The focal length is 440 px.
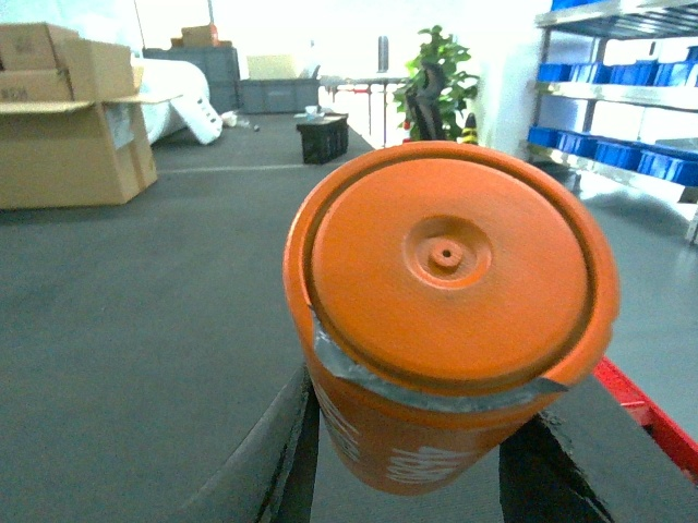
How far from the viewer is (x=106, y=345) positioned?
561mm

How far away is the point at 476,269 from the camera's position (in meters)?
0.064

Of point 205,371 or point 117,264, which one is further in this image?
point 117,264

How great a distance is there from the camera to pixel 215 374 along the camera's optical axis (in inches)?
19.92

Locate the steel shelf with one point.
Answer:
(616, 20)

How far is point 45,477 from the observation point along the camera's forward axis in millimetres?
382

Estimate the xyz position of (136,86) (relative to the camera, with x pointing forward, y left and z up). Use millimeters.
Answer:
(1245, 630, 529)

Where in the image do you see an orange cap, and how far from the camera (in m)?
(447, 283), 0.063 m

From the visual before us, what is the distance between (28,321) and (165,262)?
23.1cm

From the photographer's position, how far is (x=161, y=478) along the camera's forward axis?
1.246 feet

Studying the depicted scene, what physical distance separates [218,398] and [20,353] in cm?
28.9

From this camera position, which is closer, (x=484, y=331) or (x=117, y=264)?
(x=484, y=331)

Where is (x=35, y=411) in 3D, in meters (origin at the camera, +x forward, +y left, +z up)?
(0.456, 0.336, -0.147)

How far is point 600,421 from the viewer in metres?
0.433

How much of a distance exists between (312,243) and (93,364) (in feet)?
1.860

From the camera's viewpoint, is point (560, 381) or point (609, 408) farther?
point (609, 408)

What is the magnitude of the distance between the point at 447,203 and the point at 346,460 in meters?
0.064

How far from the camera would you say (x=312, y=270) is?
0.065 metres

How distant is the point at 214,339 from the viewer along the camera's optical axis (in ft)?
1.868
